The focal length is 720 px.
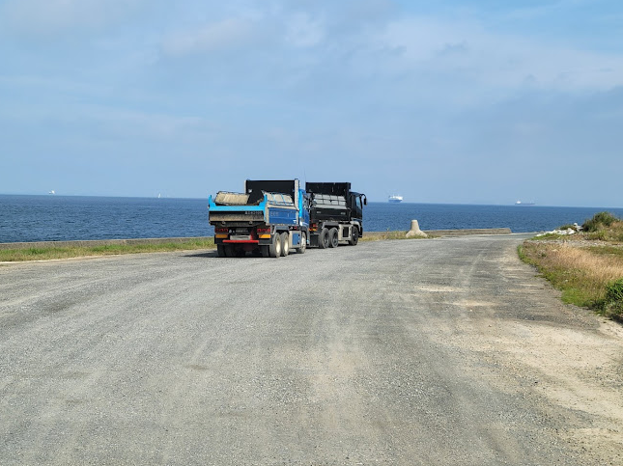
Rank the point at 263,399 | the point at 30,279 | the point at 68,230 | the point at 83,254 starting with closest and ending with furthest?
the point at 263,399, the point at 30,279, the point at 83,254, the point at 68,230

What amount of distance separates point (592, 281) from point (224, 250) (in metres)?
13.9

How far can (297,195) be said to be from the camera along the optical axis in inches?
1217

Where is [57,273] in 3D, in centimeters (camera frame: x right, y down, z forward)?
(-658, 105, 1857)

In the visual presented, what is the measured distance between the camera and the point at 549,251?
98.3ft

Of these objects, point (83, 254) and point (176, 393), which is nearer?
point (176, 393)

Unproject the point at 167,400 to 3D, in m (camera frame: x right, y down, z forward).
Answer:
(-1.41, 1.65, 7.05)

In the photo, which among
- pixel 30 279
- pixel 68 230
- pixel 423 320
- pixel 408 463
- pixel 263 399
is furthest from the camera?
pixel 68 230

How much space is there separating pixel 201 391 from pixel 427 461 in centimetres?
278

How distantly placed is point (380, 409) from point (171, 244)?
87.7ft

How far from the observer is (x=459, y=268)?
76.2ft

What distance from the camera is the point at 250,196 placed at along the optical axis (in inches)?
1148

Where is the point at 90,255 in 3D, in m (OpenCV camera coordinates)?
(-8.19, 0.82, 26.54)

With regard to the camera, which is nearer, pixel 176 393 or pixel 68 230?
pixel 176 393

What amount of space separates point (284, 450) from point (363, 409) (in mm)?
1414

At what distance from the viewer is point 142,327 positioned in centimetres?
1104

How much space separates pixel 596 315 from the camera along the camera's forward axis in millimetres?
13788

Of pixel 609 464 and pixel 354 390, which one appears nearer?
pixel 609 464

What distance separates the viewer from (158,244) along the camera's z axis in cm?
3280

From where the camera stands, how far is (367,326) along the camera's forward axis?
11.7 m

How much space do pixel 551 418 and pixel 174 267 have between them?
15439 millimetres

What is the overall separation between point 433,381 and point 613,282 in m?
9.02

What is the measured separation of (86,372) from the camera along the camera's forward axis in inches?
321
